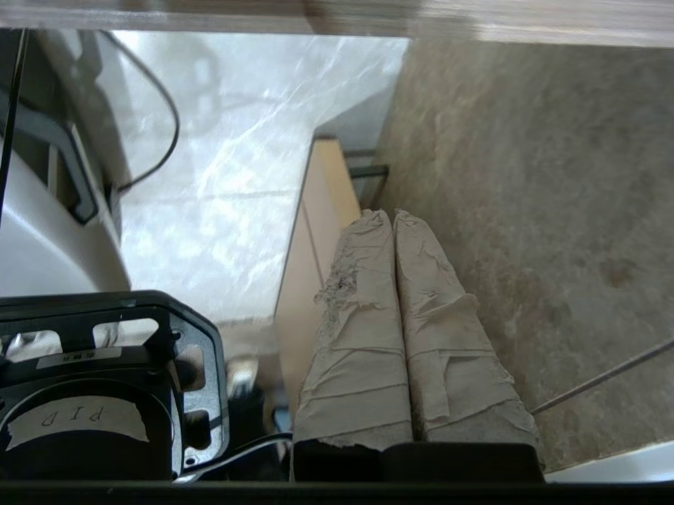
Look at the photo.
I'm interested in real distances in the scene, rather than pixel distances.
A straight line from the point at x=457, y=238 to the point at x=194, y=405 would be 40.1 centimeters long.
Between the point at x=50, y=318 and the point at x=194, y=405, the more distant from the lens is the point at x=194, y=405.
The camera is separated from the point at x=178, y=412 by 25.3 centimeters.
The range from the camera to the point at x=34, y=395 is 21.5 centimeters.
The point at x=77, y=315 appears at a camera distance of 22.6 centimeters.
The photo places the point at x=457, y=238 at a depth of 57.4 centimeters.
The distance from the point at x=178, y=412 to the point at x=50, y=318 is 8.1 centimeters.
